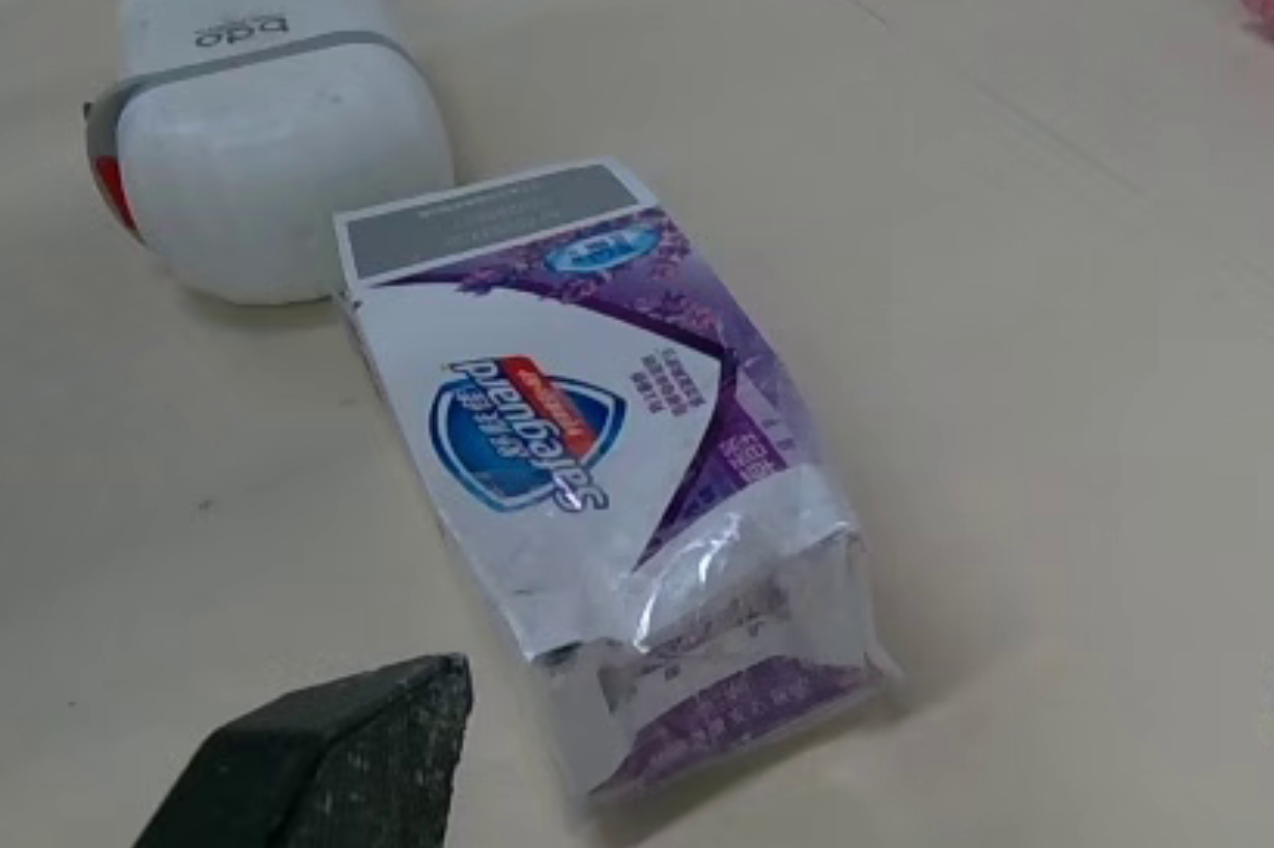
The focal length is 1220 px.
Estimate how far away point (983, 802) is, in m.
0.186
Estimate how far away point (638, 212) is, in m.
0.221
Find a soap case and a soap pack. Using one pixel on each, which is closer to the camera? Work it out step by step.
Soap case: at (265, 116), depth ~ 23.6 cm
Soap pack: at (623, 473), depth ~ 18.0 cm
Depths: 18.0 < 23.6
Closer to the camera: soap pack
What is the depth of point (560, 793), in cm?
19.2
